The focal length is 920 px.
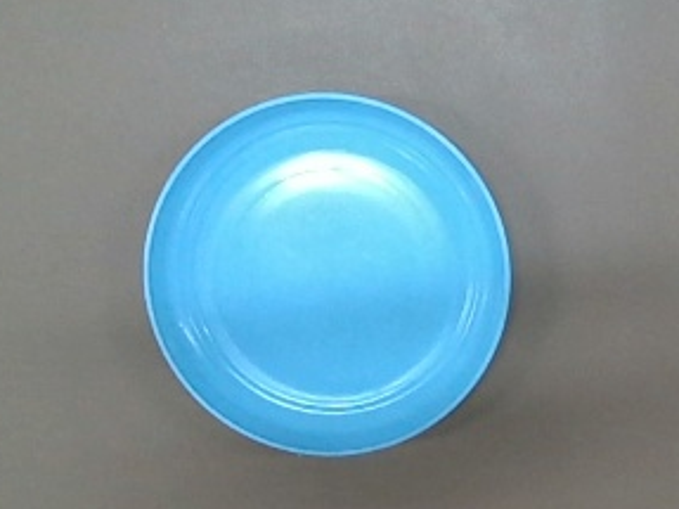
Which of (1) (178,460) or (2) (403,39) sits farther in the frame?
(1) (178,460)

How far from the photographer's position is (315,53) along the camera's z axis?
0.512 m

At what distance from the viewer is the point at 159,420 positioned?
1.793ft

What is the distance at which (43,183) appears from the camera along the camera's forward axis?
21.08 inches

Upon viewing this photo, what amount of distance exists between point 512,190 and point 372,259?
87 millimetres

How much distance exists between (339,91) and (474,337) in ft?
0.509

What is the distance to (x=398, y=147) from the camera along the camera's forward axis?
50.3 cm

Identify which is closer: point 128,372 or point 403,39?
point 403,39

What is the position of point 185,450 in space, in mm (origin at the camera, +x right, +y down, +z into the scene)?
(-90, 116, 548)

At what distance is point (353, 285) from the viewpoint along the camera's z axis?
0.518m

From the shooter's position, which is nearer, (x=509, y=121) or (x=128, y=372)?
(x=509, y=121)

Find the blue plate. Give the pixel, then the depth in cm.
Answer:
(325, 273), 51.9 cm

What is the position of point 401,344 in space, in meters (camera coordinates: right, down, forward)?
(0.035, 0.051, 0.518)

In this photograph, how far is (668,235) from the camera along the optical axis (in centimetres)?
50.3

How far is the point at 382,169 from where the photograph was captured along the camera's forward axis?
1.670 feet

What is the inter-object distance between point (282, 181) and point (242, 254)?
4.7cm

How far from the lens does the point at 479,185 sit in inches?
19.26

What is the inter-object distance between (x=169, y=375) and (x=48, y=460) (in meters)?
0.091
